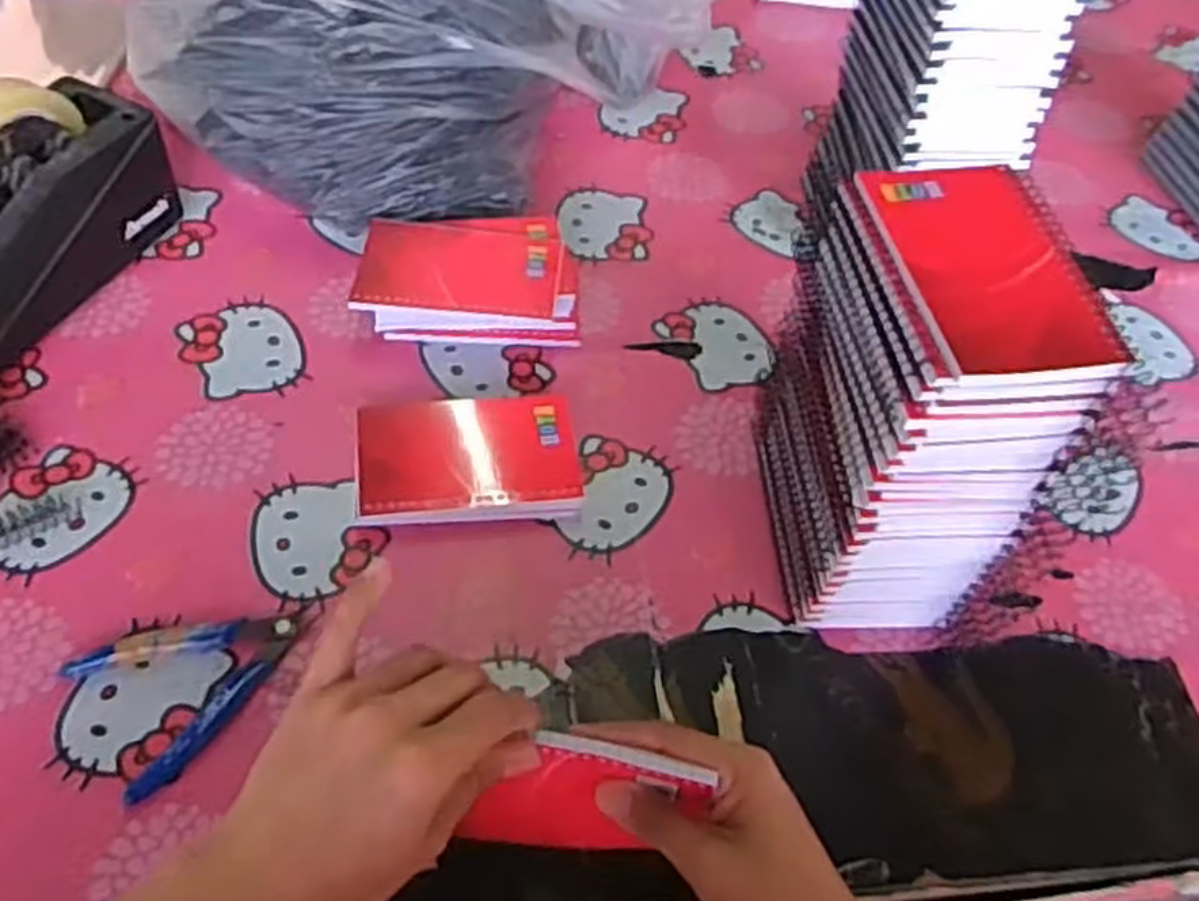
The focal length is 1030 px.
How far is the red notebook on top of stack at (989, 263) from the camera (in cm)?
45.3
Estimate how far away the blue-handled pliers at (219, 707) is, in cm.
53.1
